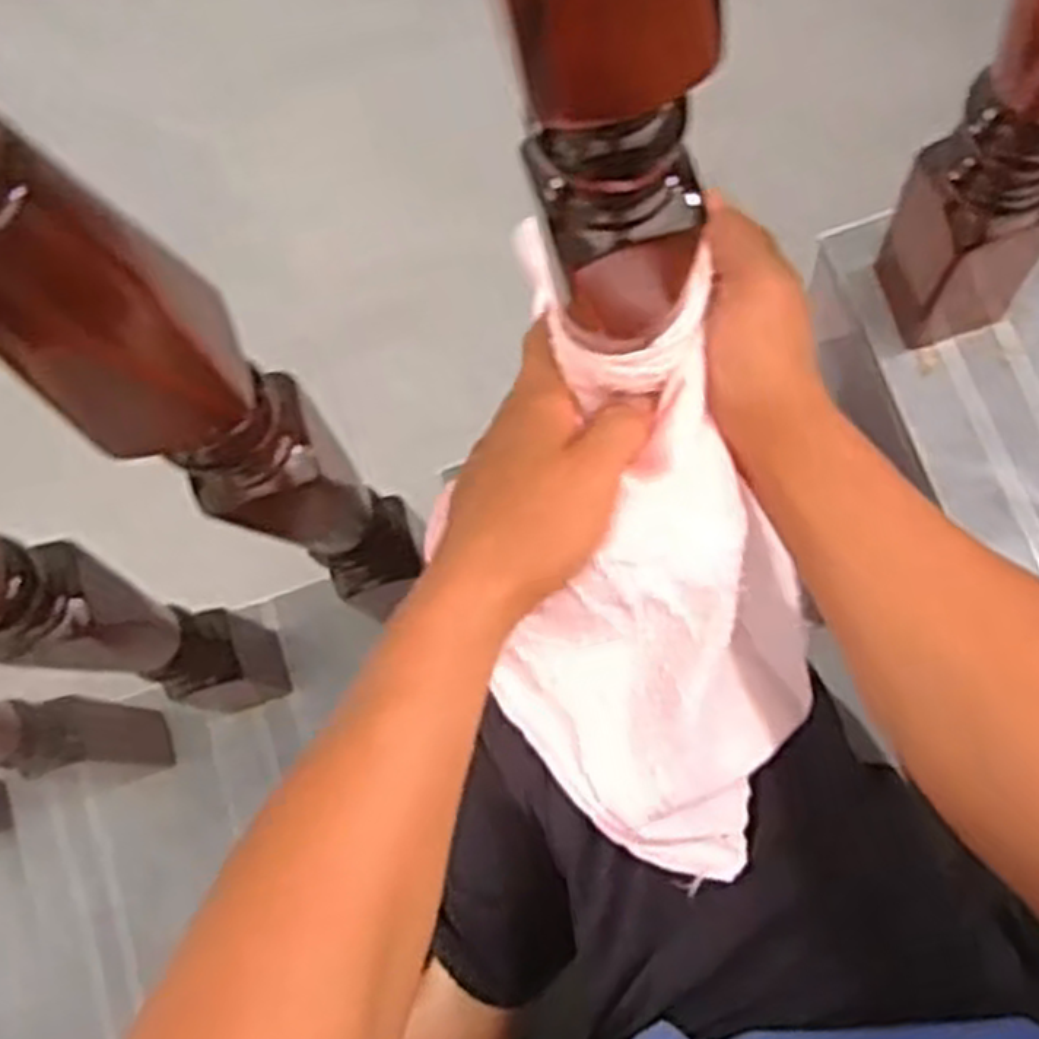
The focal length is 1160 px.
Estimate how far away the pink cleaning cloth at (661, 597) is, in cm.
52.3
